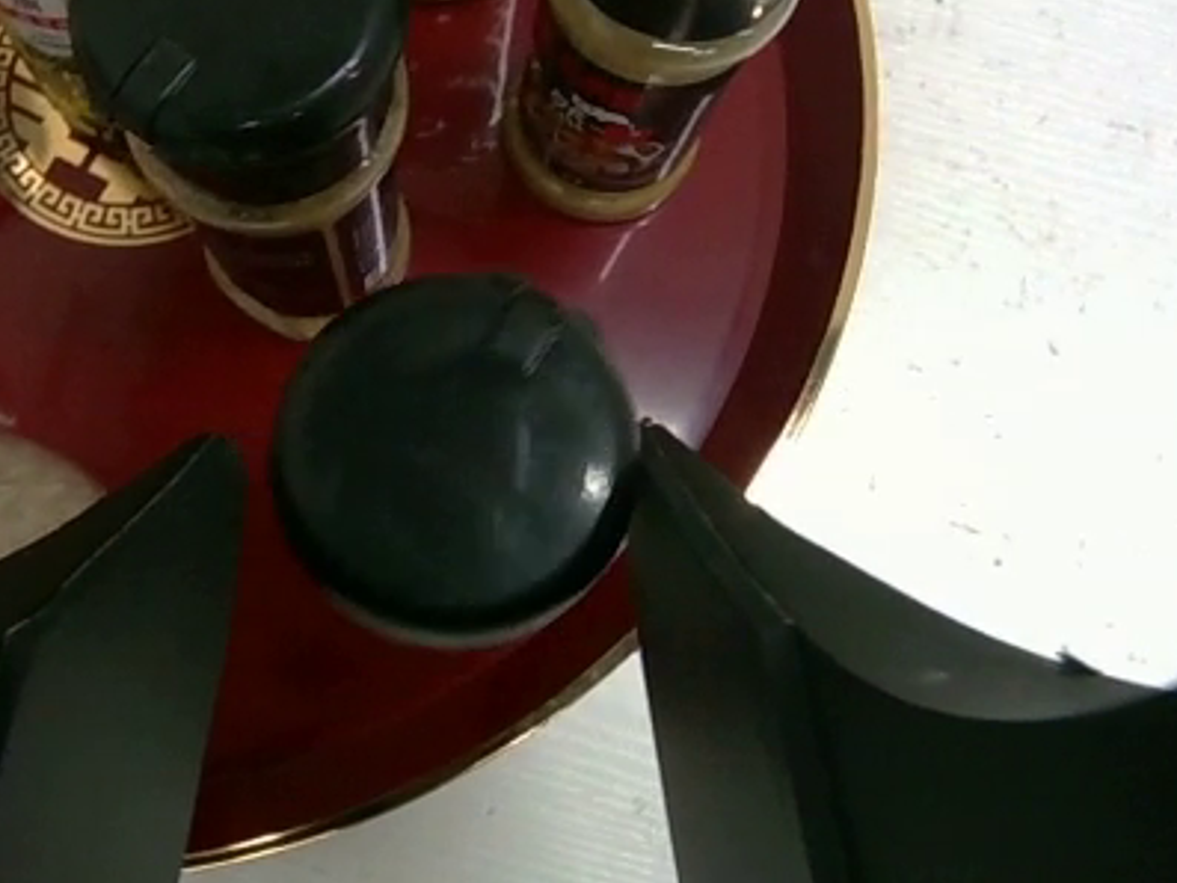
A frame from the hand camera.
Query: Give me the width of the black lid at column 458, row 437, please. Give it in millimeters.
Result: 41 millimeters
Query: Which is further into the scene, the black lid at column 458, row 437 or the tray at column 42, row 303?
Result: The tray
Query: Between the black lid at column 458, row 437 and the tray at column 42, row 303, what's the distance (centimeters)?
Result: 13.6 centimeters
